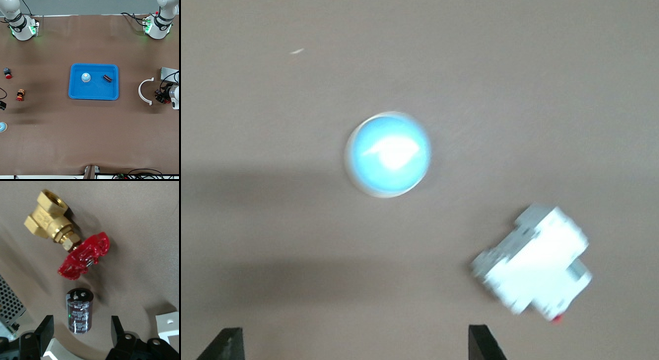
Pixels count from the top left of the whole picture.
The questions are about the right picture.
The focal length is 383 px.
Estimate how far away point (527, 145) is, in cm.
31.8
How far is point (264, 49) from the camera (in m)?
0.288
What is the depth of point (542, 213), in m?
0.298
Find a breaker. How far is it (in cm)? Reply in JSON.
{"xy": [535, 271], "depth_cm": 29.0}
